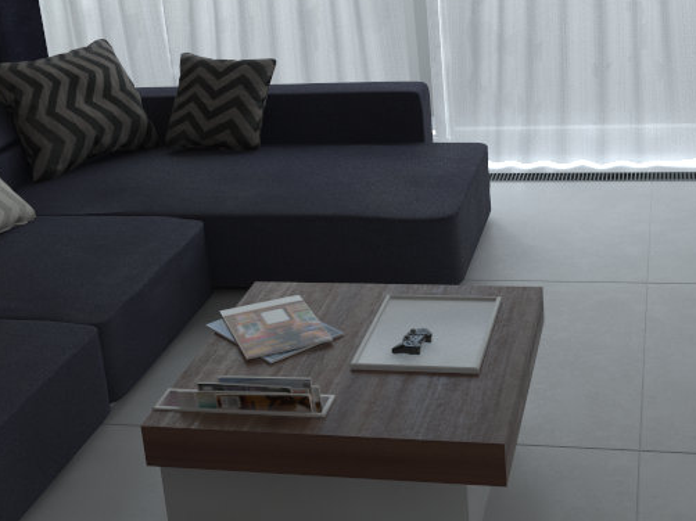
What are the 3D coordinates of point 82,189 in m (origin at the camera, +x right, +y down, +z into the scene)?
(-0.97, -0.26, 4.46)

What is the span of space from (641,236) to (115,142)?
6.67 feet

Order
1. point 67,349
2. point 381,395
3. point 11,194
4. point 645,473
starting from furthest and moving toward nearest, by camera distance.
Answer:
point 11,194 > point 67,349 > point 645,473 > point 381,395

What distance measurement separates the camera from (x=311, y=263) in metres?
4.12

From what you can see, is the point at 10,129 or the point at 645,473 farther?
the point at 10,129

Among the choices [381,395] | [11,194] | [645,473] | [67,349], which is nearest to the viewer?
[381,395]

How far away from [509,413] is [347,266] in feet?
5.00

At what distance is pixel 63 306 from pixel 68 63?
5.14 ft

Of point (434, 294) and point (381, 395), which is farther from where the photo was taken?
point (434, 294)

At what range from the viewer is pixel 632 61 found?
5.02 m

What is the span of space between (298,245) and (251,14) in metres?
1.69

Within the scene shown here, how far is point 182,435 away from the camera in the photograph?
2.72m

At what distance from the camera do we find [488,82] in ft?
17.2

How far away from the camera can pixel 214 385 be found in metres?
2.77

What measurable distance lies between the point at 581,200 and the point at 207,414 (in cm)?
250

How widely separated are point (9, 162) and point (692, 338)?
2536mm

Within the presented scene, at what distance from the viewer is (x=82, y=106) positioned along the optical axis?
4.70m

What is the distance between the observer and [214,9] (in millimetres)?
5429

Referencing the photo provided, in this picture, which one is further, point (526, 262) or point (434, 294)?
point (526, 262)

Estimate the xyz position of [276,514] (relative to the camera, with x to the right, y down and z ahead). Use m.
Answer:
(-0.16, 0.57, 2.83)

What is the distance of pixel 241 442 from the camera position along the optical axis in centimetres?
269

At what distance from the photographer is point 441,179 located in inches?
168

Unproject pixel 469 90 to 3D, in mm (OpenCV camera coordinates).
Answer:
(523, -733, 5235)
